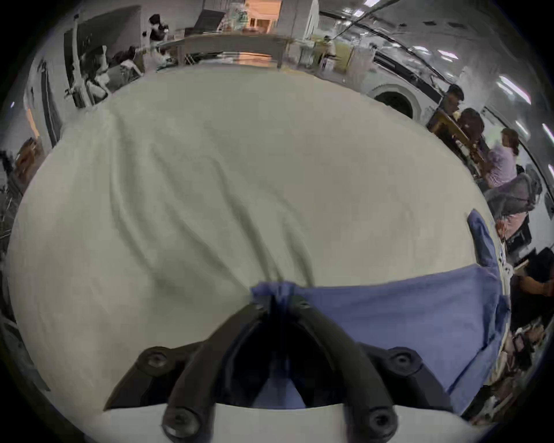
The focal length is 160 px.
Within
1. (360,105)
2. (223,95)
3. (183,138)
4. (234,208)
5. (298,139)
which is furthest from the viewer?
(360,105)

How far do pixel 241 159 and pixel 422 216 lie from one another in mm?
244

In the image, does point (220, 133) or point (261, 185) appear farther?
point (220, 133)

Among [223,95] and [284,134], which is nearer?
[284,134]

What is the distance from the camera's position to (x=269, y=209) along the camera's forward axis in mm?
123

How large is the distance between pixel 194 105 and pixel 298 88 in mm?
266

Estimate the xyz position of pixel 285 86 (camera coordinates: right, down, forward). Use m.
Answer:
(0.020, -0.335, 0.316)

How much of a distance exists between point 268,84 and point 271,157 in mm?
310

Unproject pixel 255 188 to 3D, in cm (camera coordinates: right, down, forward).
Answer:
(-1.7, -2.7, 12.9)

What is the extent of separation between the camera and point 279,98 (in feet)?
0.834

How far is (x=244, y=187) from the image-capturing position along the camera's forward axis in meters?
0.128

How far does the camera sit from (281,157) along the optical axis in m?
0.158

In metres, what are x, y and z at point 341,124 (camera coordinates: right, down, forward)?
(0.112, -0.170, 0.240)

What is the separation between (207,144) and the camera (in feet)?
0.502

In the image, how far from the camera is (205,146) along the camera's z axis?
0.150 m

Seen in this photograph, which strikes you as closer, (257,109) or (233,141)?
(233,141)

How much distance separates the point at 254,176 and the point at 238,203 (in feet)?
0.099

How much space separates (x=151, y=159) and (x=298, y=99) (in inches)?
11.19

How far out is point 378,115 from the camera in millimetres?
361

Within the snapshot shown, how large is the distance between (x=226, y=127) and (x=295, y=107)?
0.144 meters

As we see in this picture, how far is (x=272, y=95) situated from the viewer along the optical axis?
25.9 cm

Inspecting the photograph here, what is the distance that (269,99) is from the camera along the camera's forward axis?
0.795 feet

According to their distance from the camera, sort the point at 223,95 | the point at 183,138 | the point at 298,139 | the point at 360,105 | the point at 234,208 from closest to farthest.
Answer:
the point at 234,208 < the point at 183,138 < the point at 298,139 < the point at 223,95 < the point at 360,105
